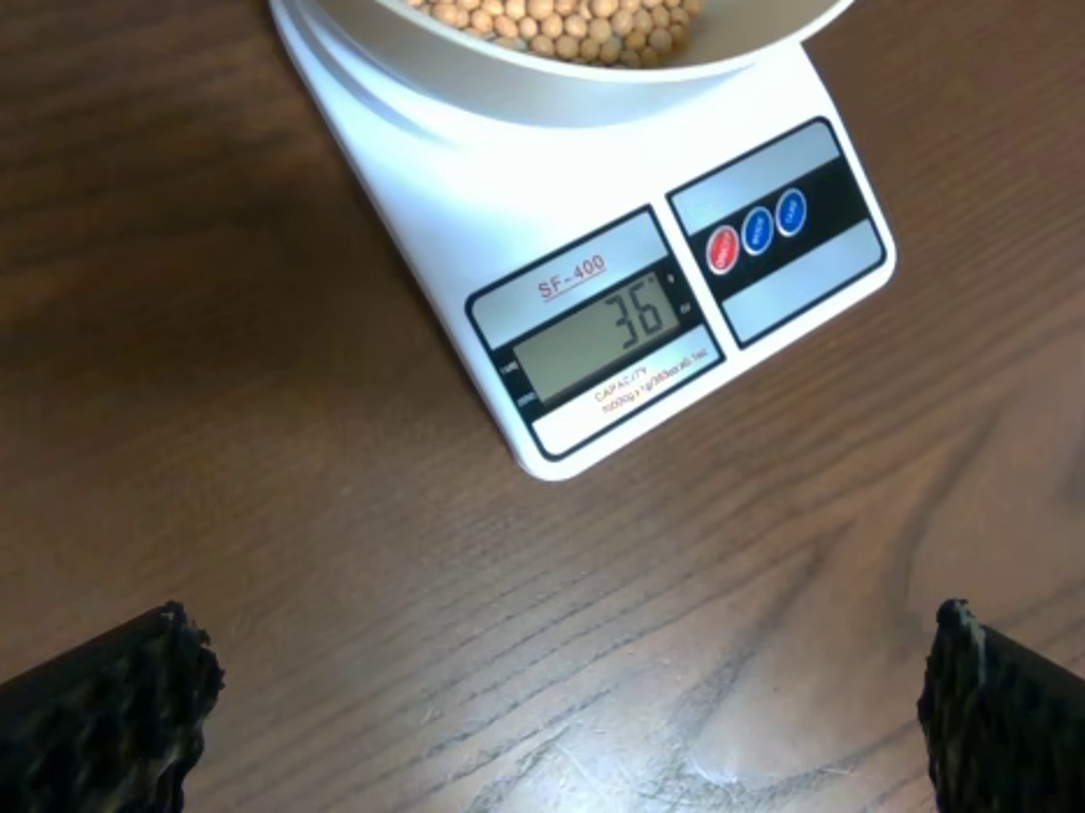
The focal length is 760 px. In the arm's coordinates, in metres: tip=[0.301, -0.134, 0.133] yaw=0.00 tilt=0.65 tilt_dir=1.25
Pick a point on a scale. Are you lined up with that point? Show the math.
Scale: at (633, 252)
Spot straight below the gripper: (463, 573)
Error right in the image ≈ 0.047 m
Error up in the image ≈ 0.098 m
Image right, in the arm's axes = (cos(yaw), sin(yaw)) = (cos(0.00), sin(0.00)) = (1.000, 0.000)
Image up, in the arm's axes = (-sin(yaw), cos(yaw)) = (0.000, 1.000)
Move = error right × image right + error up × image up = 0.047 × (1.000, 0.000) + 0.098 × (0.000, 1.000) = (0.047, 0.098) m
New position = tip + move = (0.301, -0.134) + (0.047, 0.098) = (0.348, -0.036) m
Length of the move = √(0.047² + 0.098²) = 0.109 m
Lined up (within 0.02 m)? 0.109 ≥ 0.02, so no
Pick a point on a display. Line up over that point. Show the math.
Display: at (628, 321)
Spot straight below the gripper: (463, 573)
Error right in the image ≈ 0.046 m
Error up in the image ≈ 0.076 m
Image right, in the arm's axes = (cos(yaw), sin(yaw)) = (cos(0.00), sin(0.00)) = (1.000, 0.000)
Image up, in the arm's axes = (-sin(yaw), cos(yaw)) = (0.000, 1.000)
Move = error right × image right + error up × image up = 0.046 × (1.000, 0.000) + 0.076 × (0.000, 1.000) = (0.046, 0.076) m
New position = tip + move = (0.301, -0.134) + (0.046, 0.076) = (0.347, -0.058) m
Length of the move = √(0.046² + 0.076²) = 0.089 m
Lined up to begin with (within 0.02 m)? 0.089 ≥ 0.02, so no
